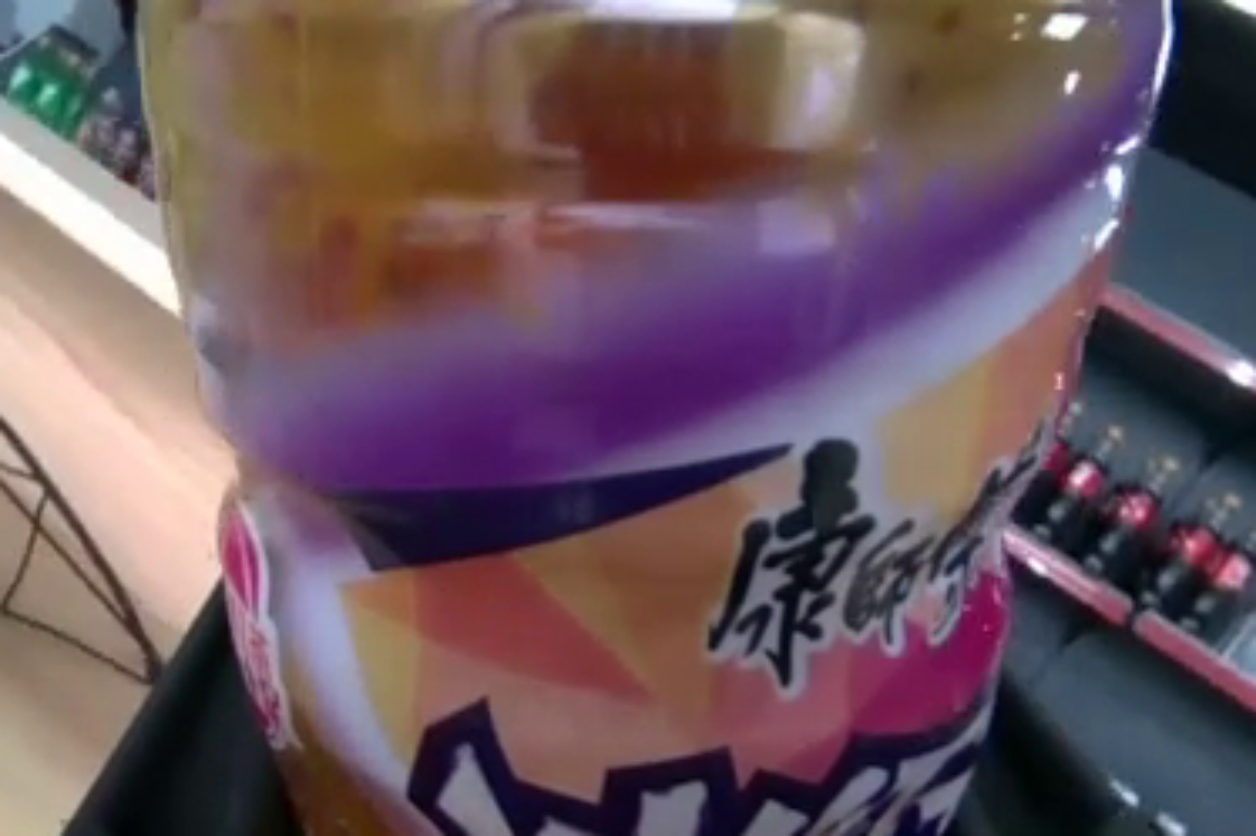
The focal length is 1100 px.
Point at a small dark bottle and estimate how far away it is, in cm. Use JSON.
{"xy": [1113, 559], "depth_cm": 180.2}
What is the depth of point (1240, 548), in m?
1.740
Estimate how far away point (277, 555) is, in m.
0.072
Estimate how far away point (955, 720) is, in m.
0.076
